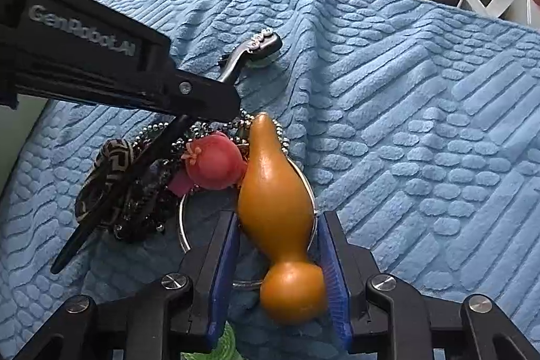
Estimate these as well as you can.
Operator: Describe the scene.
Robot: A black robotic gripper with blue finger pads is positioned around a glossy orange gourd-shaped object. Beside it is a pile of jewelry-like items, including beads, a silver-colored ring and a round pinkish-red piece. Everything rests on a textured light blue blanket, with another black robot arm reaching in from the upper left.
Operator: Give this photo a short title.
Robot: Robot Gripper Reaching for a Gourd
Operator: Judging by the image, how wide do you think the red bead charm near (214, 162) is in cm? Just the number.
Robot: 2.5
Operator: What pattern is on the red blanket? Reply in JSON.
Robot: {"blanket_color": "light blue", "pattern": "raised diagonal ridges and rounded pebble-like shapes", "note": "The blanket is light blue, not red."}
